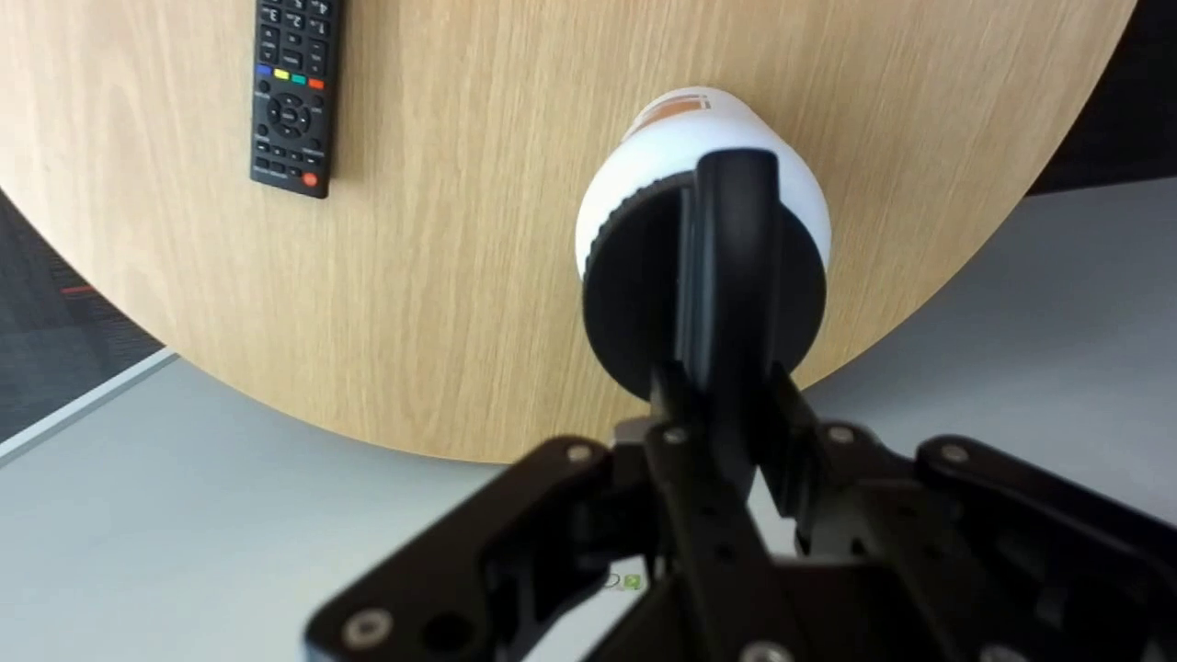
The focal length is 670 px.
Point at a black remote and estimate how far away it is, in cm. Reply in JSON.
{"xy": [308, 81], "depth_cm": 40.5}
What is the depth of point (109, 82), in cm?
44.6
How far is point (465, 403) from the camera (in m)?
0.517
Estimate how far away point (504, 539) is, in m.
0.098
